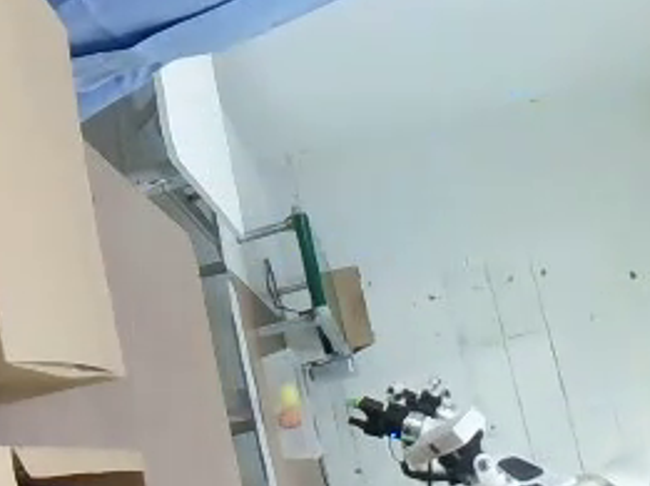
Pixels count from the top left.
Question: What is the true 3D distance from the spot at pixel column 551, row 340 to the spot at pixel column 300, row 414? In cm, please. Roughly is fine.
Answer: The distance is about 142cm.

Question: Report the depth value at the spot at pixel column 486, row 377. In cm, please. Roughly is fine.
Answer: The camera is 346cm from the spot at pixel column 486, row 377.

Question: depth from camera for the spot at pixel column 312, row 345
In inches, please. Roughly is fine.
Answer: 105in.

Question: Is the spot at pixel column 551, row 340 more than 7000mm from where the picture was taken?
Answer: no

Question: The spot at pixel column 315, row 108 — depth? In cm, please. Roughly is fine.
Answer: That's 352cm.

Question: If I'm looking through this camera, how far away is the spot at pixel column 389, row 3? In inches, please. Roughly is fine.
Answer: Somewhere near 116in.

